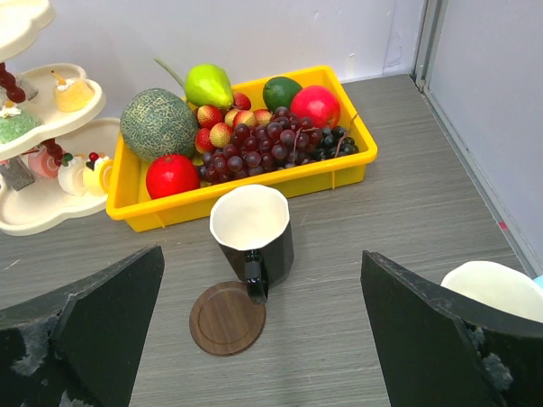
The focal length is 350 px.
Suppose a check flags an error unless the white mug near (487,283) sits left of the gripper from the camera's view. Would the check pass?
no
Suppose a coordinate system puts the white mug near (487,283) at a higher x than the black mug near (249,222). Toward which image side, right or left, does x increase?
right
